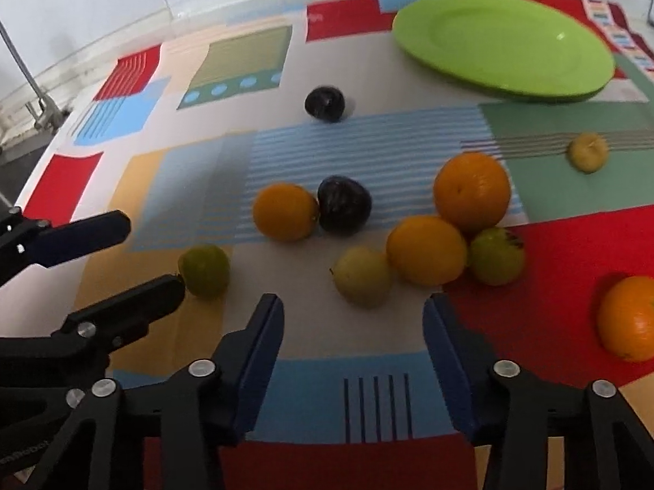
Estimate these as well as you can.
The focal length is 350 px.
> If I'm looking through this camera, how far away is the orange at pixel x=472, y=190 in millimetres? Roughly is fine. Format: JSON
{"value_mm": 156}
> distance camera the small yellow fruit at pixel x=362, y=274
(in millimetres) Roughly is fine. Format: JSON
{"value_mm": 149}
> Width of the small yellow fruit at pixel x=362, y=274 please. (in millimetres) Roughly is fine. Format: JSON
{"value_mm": 28}
